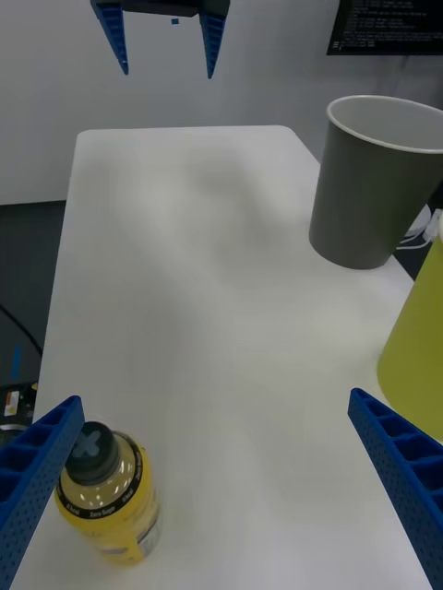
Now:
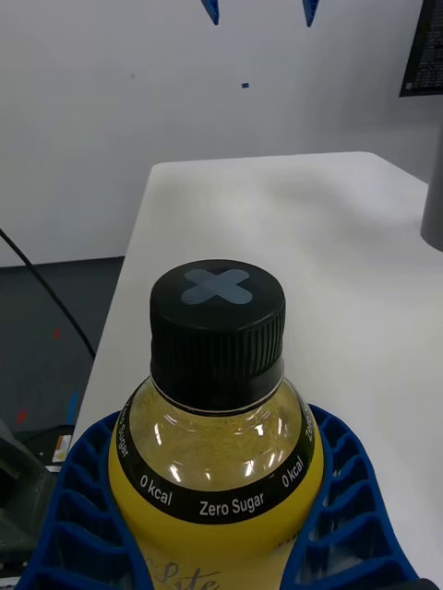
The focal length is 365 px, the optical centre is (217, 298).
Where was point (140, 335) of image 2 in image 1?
[74, 343]
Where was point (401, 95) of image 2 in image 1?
[328, 53]
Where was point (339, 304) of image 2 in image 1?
[230, 310]
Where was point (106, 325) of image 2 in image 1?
[46, 335]
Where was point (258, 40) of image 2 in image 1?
out of view
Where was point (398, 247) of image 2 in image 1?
[286, 250]
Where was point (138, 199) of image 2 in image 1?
[66, 142]
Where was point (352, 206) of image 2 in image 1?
[259, 200]
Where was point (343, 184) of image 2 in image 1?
[256, 172]
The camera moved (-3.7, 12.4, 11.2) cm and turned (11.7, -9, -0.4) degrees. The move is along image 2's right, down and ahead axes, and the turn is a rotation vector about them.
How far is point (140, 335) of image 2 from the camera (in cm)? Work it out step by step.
Same point in image 1: (74, 343)
Lens distortion: small
Corrected for the turn = (74, 343) rotated by (-11.7, 9, 0.4) degrees = (131, 417)
Shift in y = 417 - 335 = 82 px
Pixels from centre = 417 - 298 = 119 px
Depth = (focal length · move down - pixels from centre · move ahead) / shift = (365 · 12.4 - 119 · 11.2) / 82 = (4526 - 1332.8) / 82 = 3193.2 / 82 = 38.9 cm
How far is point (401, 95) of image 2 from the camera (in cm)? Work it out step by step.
Same point in image 1: (328, 53)
Lens distortion: small
Corrected for the turn = (328, 53) rotated by (-11.7, 9, 0.4) degrees = (380, 140)
Shift in y = 140 - 95 = 45 px
Pixels from centre = 140 - 298 = -158 px
Depth = (focal length · move down - pixels from centre · move ahead) / shift = (365 · 12.4 - (-158) · 11.2) / 45 = (4526 - (-1769.6)) / 45 = 6295.6 / 45 = 139.9 cm
